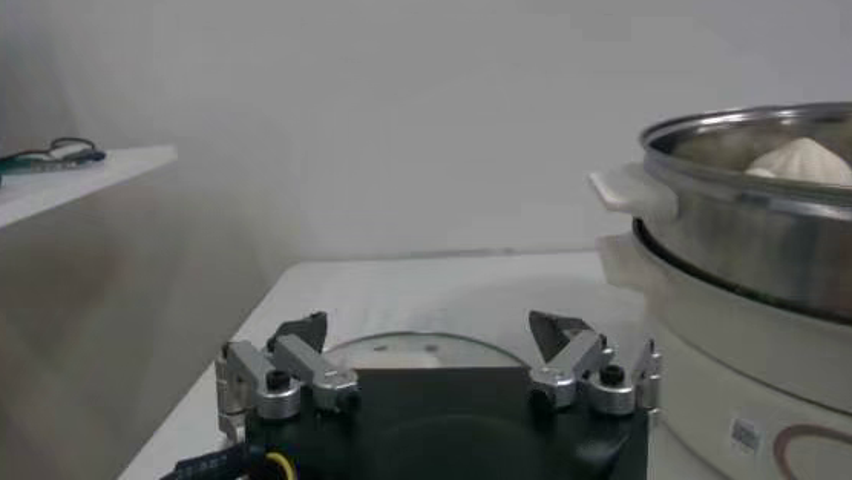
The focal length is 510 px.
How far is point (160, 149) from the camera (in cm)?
67.5
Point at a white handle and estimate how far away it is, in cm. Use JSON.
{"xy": [635, 195], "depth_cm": 34.5}
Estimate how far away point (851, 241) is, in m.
0.243
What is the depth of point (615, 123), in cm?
67.4
